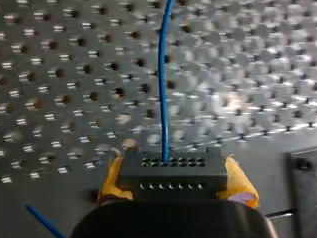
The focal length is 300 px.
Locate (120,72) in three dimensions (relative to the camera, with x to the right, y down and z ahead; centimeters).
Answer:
(-2.8, -3.5, 22.6)

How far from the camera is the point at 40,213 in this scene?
226mm

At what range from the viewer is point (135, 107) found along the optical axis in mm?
230

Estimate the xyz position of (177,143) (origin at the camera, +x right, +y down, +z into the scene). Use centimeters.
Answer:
(1.5, 1.9, 23.5)

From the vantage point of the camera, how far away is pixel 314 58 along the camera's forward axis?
0.244m

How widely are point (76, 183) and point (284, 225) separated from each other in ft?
0.572

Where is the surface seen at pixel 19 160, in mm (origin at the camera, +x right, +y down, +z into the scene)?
(-101, 30, 222)

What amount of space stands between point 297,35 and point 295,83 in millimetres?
38

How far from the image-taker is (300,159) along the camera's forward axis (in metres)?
0.244

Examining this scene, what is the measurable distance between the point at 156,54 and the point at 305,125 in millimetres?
136

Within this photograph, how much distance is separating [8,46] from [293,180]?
0.241 meters

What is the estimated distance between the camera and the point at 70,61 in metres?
0.222

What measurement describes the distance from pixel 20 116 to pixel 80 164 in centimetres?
5.4

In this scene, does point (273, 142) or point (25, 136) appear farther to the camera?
point (273, 142)

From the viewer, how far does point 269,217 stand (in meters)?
0.249

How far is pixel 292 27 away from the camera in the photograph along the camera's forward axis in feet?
0.789

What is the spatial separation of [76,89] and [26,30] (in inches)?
2.05

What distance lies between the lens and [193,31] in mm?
231

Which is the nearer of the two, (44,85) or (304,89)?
(44,85)

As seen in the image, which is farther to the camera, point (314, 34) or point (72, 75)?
point (314, 34)

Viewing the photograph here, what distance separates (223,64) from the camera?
236 millimetres
